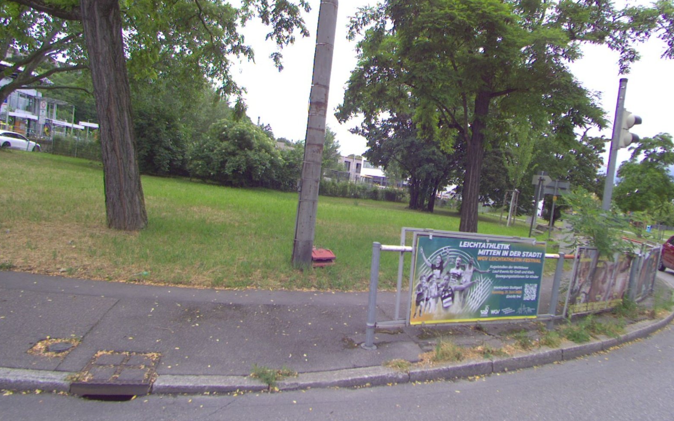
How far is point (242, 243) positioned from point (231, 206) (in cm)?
558

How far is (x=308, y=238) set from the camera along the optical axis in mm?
6182

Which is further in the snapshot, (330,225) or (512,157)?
(512,157)

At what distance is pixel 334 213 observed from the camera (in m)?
16.1

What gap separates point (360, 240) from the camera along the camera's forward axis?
9773 mm

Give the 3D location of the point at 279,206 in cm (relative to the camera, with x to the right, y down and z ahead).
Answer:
(-206, -12, 1548)

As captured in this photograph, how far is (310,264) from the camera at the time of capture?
6.24 meters

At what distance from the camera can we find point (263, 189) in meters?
26.3

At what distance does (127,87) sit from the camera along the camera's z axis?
7118mm

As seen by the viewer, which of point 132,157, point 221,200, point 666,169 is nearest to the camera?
point 132,157

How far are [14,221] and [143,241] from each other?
219 centimetres

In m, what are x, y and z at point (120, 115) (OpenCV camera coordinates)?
(-3.48, -1.47, 7.04)

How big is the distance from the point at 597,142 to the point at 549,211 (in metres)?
8.36

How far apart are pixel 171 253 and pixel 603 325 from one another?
6.02 m

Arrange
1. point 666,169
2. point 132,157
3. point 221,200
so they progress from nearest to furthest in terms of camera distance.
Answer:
point 132,157, point 221,200, point 666,169

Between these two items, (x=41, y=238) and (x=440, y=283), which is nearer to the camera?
(x=440, y=283)

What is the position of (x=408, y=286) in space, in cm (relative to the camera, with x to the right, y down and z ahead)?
(112, 113, 651)

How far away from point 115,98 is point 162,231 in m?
2.21

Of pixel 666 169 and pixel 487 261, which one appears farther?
pixel 666 169

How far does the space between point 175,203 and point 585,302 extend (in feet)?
33.1

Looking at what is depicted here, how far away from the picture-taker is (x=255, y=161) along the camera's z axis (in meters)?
23.8

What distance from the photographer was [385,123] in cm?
2744

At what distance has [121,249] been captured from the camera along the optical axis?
6.23 metres
